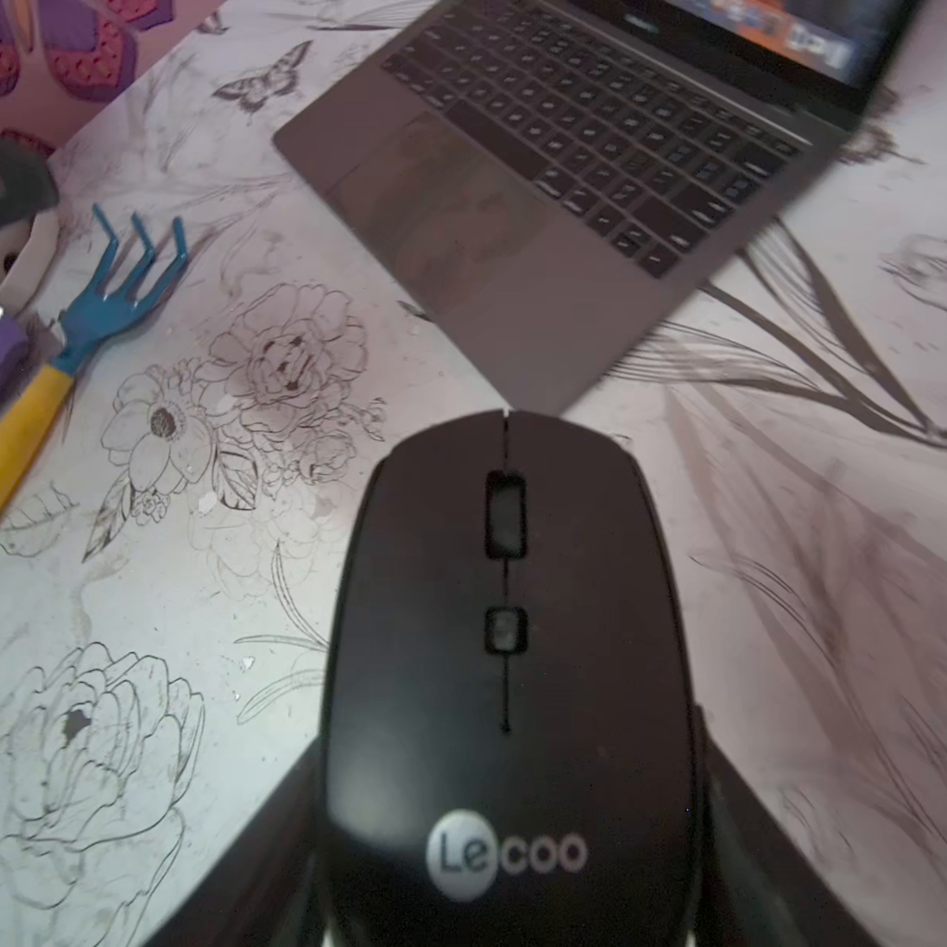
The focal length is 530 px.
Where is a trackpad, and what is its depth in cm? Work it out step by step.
Pixel: (434, 205)
Opposite edges: (382, 262), (489, 158)
Span in the image = sqrt((489 - 382)^2 + (262 - 158)^2) = 149 px
True span ≈ 8.8 cm
Depth = focal length * true span / span in the image = 530 * 8.8 / 149 = 31.3 cm
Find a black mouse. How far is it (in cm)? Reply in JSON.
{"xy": [507, 806], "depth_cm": 7.3}
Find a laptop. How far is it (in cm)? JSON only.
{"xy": [555, 155], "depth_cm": 30.9}
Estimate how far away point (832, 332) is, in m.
0.243
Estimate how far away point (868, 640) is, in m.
0.198
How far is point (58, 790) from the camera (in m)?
0.251
